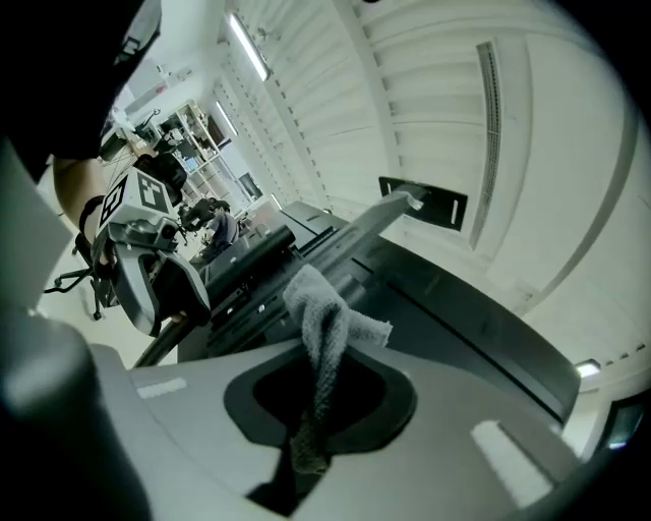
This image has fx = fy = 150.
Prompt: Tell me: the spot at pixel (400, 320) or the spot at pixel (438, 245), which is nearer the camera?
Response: The nearer one is the spot at pixel (400, 320).

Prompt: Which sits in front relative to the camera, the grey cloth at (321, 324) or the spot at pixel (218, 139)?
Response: The grey cloth at (321, 324) is the nearer one.

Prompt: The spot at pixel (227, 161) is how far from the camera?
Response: Depth: 385.5 centimeters.

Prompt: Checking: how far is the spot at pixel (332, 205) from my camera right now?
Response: I'd estimate 317.4 centimeters.

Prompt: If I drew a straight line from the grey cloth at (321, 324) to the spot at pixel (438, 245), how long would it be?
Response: It comes to 207.7 centimeters.

